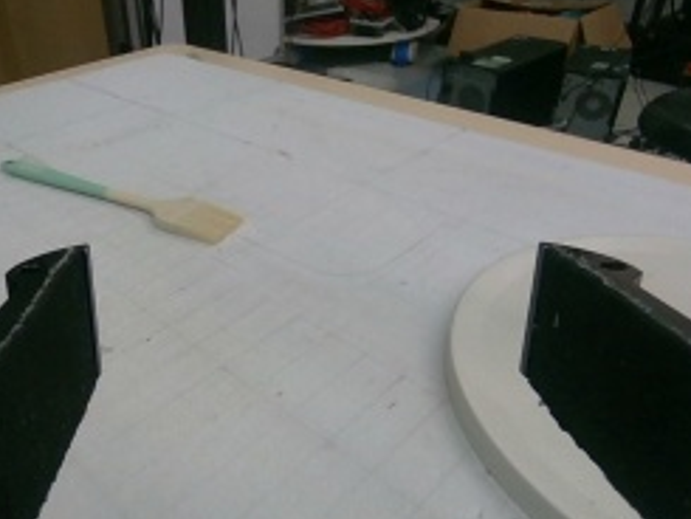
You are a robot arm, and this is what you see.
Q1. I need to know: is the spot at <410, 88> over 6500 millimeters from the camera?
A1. No.

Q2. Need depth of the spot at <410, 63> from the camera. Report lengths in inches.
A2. 115.9 inches.

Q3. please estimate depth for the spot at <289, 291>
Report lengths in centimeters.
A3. 30.6 centimeters.

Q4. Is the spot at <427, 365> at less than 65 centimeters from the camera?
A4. Yes.

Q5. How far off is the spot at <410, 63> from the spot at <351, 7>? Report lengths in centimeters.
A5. 40.5 centimeters.

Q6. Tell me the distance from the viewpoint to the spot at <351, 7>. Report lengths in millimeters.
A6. 2979 millimeters.

